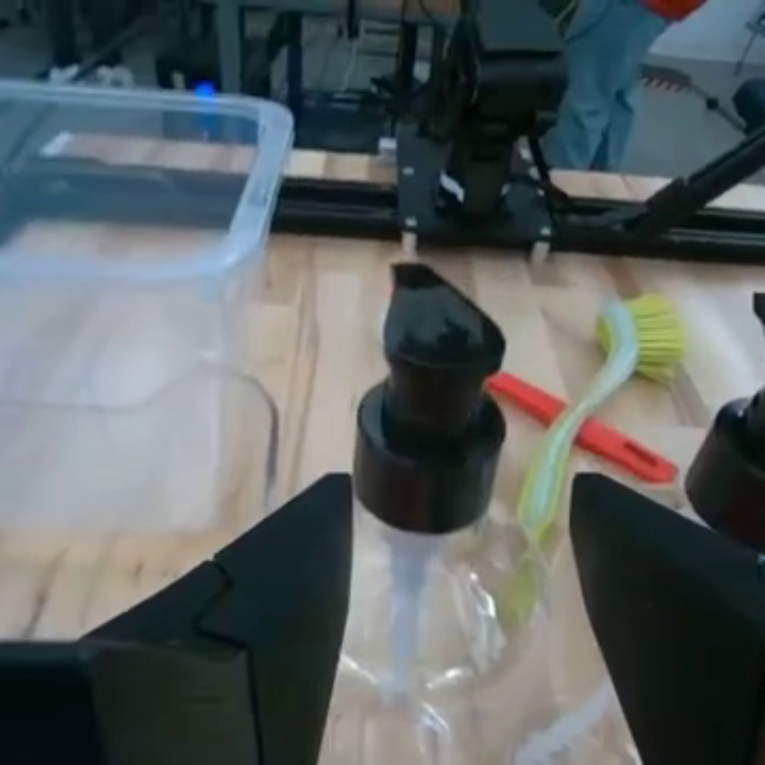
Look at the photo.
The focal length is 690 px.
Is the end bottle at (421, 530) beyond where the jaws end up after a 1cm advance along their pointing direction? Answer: Yes
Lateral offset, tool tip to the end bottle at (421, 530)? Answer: Left: 0.7cm
